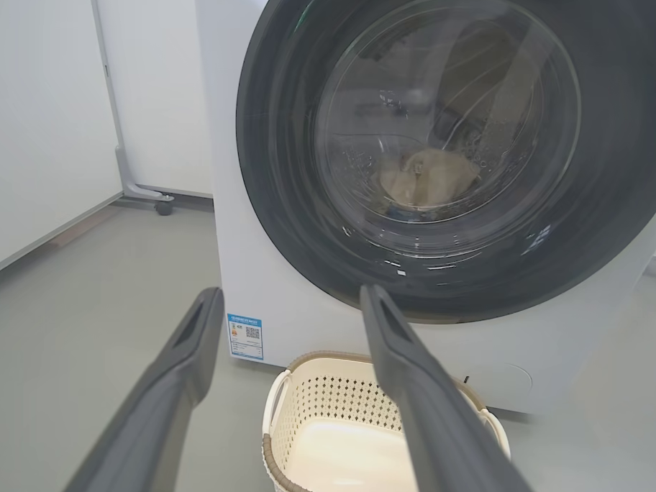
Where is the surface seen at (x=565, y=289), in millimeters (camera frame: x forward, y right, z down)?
(439, 280, 52)

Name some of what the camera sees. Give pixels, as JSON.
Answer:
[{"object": "pale clothes", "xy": [429, 179]}]

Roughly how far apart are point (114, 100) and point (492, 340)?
3.539 feet

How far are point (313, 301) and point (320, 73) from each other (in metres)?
0.335

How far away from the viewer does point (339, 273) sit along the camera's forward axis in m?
0.504

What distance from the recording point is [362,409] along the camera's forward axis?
0.575 m

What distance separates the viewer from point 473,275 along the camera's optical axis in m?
0.463

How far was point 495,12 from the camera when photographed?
0.380 meters

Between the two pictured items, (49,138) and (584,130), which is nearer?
(584,130)

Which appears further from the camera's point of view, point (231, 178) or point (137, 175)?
point (137, 175)

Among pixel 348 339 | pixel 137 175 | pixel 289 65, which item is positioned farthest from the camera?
pixel 137 175

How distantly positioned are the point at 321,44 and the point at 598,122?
1.009 ft

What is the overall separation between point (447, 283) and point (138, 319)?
525 mm

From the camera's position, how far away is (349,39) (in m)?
0.398

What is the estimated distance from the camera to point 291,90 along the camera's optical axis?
1.377 ft

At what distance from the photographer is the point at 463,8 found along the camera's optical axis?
1.262ft

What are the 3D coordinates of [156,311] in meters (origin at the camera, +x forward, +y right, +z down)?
(0.629, -0.324, 0.124)

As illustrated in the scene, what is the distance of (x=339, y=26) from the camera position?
39.0 cm
